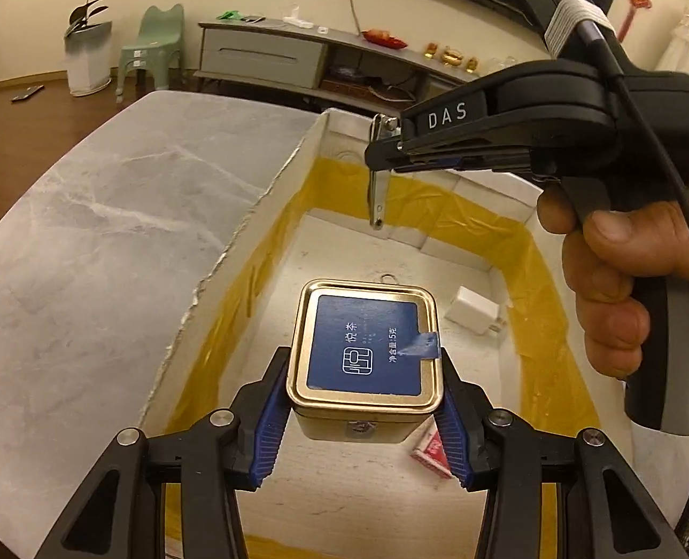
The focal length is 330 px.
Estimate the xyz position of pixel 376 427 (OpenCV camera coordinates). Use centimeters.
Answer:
(1.0, 5.0, 10.3)

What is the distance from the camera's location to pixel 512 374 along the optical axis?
0.840 feet

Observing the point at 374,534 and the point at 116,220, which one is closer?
the point at 374,534

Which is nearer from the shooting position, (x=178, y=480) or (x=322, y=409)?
(x=178, y=480)

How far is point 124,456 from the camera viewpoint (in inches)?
2.34

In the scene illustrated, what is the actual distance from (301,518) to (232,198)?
0.309 meters

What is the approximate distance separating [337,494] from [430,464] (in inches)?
2.63

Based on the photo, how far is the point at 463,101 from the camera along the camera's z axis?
0.090 meters

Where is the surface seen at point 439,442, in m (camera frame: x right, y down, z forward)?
(0.065, 0.115, 0.204)

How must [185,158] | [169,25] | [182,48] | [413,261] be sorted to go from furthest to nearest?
[182,48] > [169,25] > [185,158] > [413,261]

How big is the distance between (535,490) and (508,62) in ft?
6.070

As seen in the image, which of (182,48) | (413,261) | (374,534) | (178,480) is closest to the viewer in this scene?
(178,480)

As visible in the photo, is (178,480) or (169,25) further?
(169,25)

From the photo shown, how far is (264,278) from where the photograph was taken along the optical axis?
0.223 metres

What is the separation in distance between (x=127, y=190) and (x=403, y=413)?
14.79 inches

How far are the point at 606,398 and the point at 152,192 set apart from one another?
449mm

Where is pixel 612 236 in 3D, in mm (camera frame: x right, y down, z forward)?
(85, -13, 78)

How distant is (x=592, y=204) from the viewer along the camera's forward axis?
92mm

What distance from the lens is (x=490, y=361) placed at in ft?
0.911

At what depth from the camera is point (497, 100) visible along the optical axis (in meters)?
0.080

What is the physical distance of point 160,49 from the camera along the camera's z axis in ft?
3.793

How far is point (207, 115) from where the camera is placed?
450mm

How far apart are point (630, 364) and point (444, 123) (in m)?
0.117
